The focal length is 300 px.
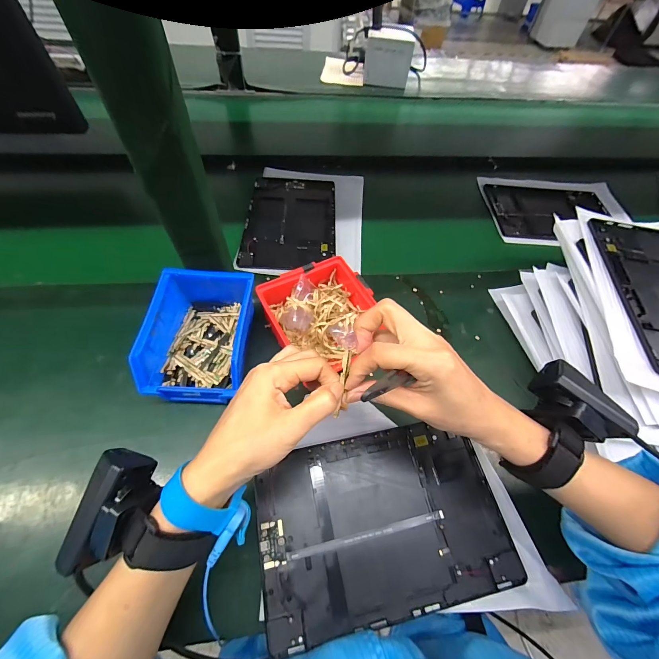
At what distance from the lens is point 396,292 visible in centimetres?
45.3

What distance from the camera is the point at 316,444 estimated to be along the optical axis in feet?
1.077

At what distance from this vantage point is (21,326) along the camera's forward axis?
1.258 feet

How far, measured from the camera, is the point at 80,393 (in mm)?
343

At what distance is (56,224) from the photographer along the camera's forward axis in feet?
2.066

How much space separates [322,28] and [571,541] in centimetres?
280.3

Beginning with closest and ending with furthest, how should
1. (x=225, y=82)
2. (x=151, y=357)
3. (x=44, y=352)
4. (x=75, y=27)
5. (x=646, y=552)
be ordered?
(x=75, y=27) < (x=646, y=552) < (x=151, y=357) < (x=44, y=352) < (x=225, y=82)

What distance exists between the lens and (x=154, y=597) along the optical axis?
0.191 meters

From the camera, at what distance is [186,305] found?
39.2cm

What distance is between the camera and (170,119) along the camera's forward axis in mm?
231

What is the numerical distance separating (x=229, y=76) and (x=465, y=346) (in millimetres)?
845

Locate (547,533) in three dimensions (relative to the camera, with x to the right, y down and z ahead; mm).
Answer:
(227, 212, 313)

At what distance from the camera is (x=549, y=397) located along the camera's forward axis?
0.248 metres

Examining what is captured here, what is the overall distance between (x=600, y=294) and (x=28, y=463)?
656 millimetres

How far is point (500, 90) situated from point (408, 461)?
1138 millimetres

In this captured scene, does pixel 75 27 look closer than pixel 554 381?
Yes

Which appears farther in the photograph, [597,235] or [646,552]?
[597,235]

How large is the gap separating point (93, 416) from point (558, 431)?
0.449 metres

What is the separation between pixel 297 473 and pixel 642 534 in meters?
0.274

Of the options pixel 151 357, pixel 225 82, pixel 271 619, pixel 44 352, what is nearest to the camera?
pixel 271 619

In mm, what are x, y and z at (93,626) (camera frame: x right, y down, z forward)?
(-142, 178, 181)

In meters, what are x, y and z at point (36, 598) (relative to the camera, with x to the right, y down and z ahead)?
(-0.252, 0.232, 0.260)

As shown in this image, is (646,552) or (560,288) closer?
(646,552)
